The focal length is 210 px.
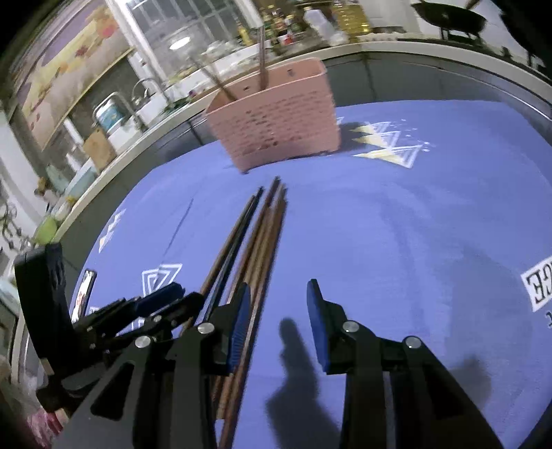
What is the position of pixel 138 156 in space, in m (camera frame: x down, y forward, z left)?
(-0.303, 0.640, 0.534)

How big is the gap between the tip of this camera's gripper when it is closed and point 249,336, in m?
0.052

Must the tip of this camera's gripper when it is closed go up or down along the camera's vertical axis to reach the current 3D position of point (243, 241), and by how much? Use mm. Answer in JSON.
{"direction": "up", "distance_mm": 31}

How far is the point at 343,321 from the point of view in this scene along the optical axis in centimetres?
8.9

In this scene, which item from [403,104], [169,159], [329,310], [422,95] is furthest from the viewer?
[169,159]

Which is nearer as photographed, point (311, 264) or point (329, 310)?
point (329, 310)

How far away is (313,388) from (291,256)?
109mm

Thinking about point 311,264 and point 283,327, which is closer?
point 283,327

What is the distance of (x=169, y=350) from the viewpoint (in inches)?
2.59

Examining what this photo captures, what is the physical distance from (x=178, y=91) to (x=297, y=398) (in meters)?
1.344

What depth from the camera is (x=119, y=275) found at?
10.69 inches

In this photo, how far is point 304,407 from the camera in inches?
4.10

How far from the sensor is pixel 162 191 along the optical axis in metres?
0.391

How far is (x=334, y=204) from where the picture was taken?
0.198 m

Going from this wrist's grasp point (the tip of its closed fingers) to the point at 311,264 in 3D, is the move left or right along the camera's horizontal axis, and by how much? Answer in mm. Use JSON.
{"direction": "right", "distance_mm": 25}

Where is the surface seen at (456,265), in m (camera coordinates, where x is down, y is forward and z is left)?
(0.022, 0.117, -0.133)

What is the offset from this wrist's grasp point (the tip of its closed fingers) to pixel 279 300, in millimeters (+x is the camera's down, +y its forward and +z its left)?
(13, 31, 0)

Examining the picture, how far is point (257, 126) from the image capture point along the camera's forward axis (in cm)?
24.1

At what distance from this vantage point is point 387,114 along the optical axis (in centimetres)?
28.6

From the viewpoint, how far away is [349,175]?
21.4 centimetres

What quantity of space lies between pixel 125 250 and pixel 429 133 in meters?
0.522

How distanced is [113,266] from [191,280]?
0.228 m

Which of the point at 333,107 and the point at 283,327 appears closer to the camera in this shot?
the point at 283,327

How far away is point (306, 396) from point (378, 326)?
0.067m

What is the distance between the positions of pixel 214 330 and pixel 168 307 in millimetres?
97

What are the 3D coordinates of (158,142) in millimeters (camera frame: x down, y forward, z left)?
(-346, 639, 443)

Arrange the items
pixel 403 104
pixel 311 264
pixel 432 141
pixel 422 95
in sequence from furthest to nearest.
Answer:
pixel 422 95 > pixel 403 104 > pixel 432 141 > pixel 311 264
